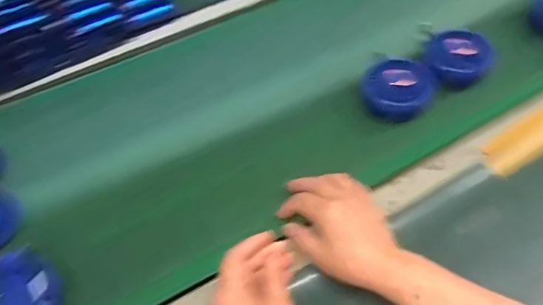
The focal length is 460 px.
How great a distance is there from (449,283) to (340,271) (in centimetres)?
9.5

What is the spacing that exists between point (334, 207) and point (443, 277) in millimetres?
114

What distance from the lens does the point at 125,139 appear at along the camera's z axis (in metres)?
0.718

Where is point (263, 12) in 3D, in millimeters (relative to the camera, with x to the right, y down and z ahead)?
(-13, -233, 770)

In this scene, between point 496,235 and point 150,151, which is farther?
point 150,151

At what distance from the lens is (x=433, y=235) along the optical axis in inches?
18.89

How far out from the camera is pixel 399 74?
0.575m

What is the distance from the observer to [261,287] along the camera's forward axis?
394 mm

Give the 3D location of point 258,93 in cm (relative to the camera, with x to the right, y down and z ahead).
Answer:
(-2.2, -10.0, 78.5)

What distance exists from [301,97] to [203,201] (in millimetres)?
239

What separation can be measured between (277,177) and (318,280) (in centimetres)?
33.7

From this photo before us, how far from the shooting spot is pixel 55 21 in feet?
2.288

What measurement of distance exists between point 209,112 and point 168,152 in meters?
0.097

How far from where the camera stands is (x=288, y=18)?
76.5cm

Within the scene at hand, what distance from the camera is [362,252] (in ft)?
1.382

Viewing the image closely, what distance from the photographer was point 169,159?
74.3 centimetres

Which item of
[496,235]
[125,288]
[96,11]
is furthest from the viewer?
[96,11]

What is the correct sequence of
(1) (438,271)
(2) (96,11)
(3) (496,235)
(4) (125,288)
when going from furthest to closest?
(2) (96,11)
(4) (125,288)
(3) (496,235)
(1) (438,271)

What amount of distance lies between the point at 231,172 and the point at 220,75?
163mm

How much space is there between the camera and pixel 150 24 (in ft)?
2.479

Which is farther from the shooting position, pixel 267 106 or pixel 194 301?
pixel 267 106

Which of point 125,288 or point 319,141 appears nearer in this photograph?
point 125,288

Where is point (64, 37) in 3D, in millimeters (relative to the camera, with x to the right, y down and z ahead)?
(-316, -176, 704)
